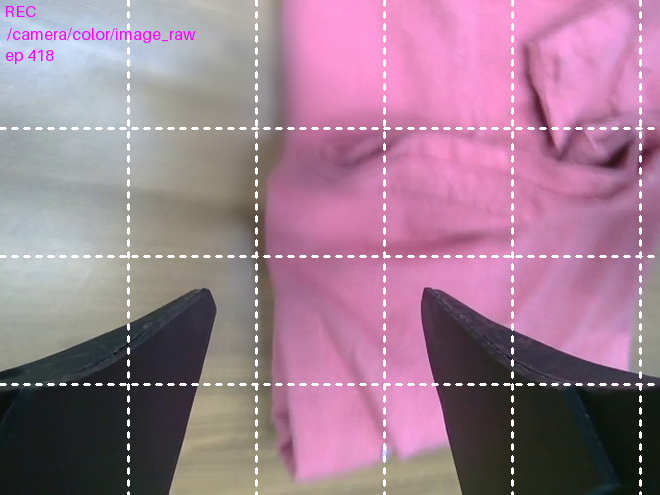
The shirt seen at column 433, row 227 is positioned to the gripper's right.
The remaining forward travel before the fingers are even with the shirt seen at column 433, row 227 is 2.9 inches.
